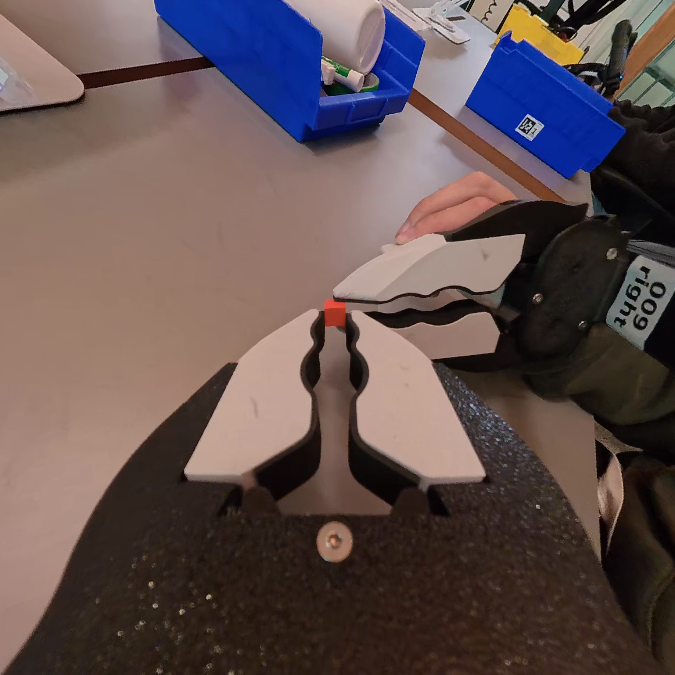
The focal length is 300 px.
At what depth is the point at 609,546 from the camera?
0.25 m

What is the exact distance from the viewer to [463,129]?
1.800 ft

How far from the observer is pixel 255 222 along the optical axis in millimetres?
268

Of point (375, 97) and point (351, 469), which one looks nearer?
point (351, 469)

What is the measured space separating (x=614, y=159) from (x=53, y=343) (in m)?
1.15

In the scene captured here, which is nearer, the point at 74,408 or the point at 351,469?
the point at 351,469

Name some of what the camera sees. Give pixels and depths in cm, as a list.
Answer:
- small red cube [334, 316]: 13.8 cm
- white roll [343, 27]: 36.2 cm

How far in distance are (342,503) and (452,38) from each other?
124.4cm

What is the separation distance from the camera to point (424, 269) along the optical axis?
5.41 inches

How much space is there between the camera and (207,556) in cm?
4.7

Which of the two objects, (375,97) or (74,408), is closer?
(74,408)

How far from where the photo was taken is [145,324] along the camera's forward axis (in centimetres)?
19.1

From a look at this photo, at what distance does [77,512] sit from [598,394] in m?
0.41

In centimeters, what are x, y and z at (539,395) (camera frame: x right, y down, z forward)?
(19.8, 5.7, 29.1)

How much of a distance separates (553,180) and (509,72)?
211 millimetres

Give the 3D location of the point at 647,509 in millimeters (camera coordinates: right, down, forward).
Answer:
(268, 149, 257)

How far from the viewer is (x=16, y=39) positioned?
0.27 meters

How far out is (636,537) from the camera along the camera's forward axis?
23.9 centimetres
